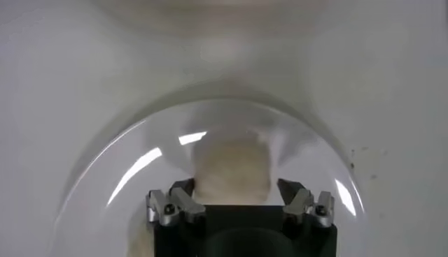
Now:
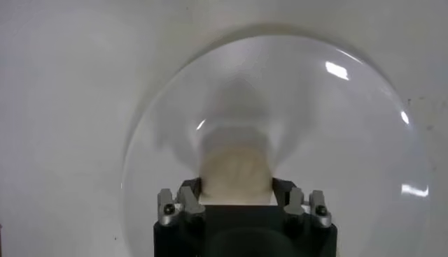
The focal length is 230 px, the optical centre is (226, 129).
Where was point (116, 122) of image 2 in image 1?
[47, 195]
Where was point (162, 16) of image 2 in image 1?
[95, 82]
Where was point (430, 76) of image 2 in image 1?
[369, 128]
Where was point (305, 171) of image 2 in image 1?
hidden
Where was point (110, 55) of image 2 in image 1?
[40, 125]
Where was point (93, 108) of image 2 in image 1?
[20, 182]
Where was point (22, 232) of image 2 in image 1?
out of view
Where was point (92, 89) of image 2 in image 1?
[20, 161]
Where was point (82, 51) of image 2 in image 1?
[7, 122]
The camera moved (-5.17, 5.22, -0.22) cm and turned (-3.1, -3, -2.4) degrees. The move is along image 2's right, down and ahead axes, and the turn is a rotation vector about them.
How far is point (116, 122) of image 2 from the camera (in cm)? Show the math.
In image 1: (47, 195)
Lens distortion: small
With the camera's turn undone = (47, 195) rotated by (3.1, 3, 2.4) degrees = (65, 173)
Parallax in x = 65 - 116 = -51 px
Pixels from centre = 65 - 226 = -161 px
Depth = (focal length · move right - pixels from centre · move ahead) / parallax = (230 · (-5.17) - (-161) · (-0.22)) / (-51) = (-1189.1 - 35.42) / (-51) = -1224.52 / (-51) = 24.0 cm
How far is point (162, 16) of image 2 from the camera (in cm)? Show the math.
In image 1: (95, 82)
Lens distortion: small
With the camera's turn undone = (95, 82) rotated by (3.1, 3, 2.4) degrees = (111, 65)
Parallax in x = 111 - 162 = -51 px
Pixels from centre = 111 - 226 = -115 px
Depth = (focal length · move right - pixels from centre · move ahead) / parallax = (230 · (-5.17) - (-115) · (-0.22)) / (-51) = (-1189.1 - 25.3) / (-51) = -1214.4 / (-51) = 23.8 cm
